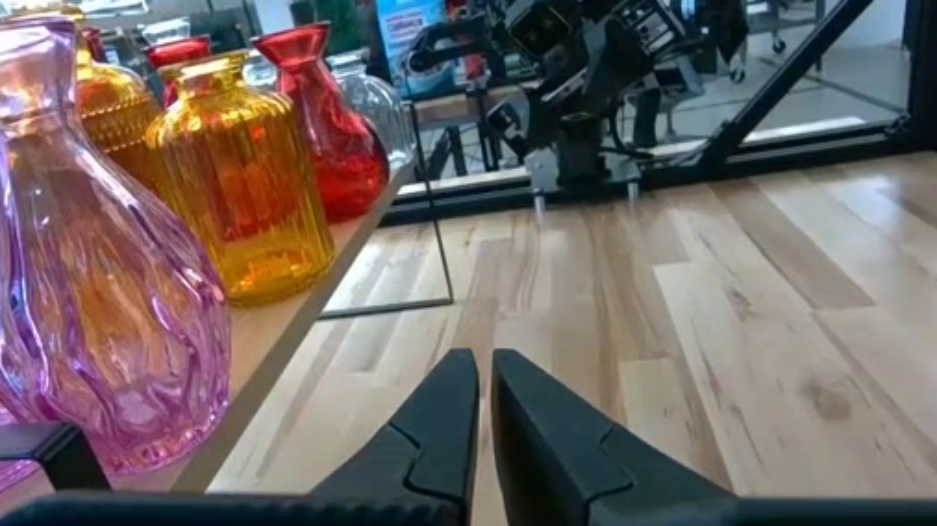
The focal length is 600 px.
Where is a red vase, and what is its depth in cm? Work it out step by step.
Position in the image: (349, 158)
Opposite edges: (291, 30), (366, 208)
Size in the image = √((366 − 291)² + (208 − 30)²) = 193 px
Real size ≈ 10.0 cm
Depth = focal length × real size ÷ size in the image = 600 × 10.0 ÷ 193 = 31.1 cm
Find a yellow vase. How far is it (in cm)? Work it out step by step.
Position in the image: (230, 156)
Opposite edges: (200, 61), (268, 301)
Size in the image = √((268 − 200)² + (301 − 61)²) = 249 px
Real size ≈ 9.5 cm
Depth = focal length × real size ÷ size in the image = 600 × 9.5 ÷ 249 = 22.9 cm
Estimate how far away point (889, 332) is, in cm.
37.6
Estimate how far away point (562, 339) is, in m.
0.45
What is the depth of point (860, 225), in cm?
51.9
